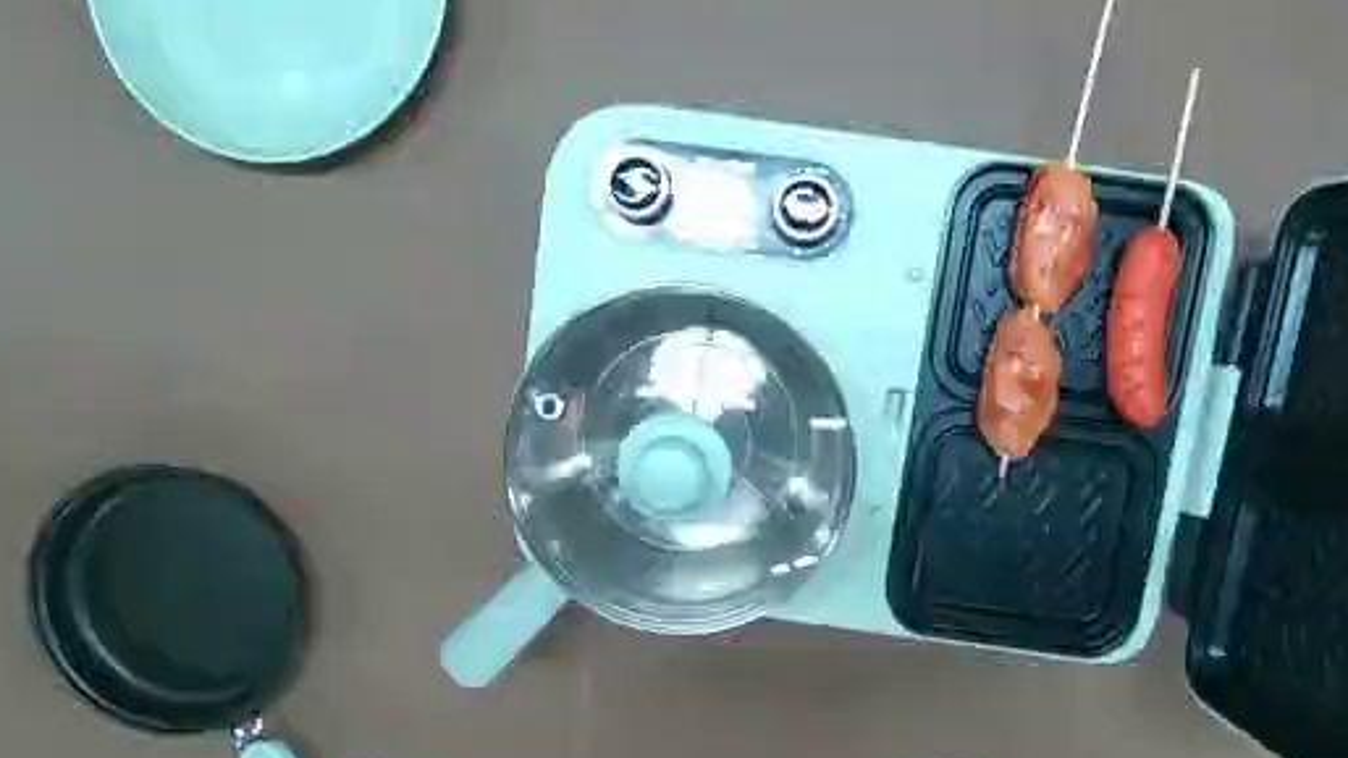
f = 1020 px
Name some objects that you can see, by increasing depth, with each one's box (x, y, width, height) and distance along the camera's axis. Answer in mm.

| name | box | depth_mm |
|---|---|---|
| pot with glass lid | [441, 286, 417, 401] | 422 |
| red sausage skewer | [1104, 68, 97, 362] | 503 |

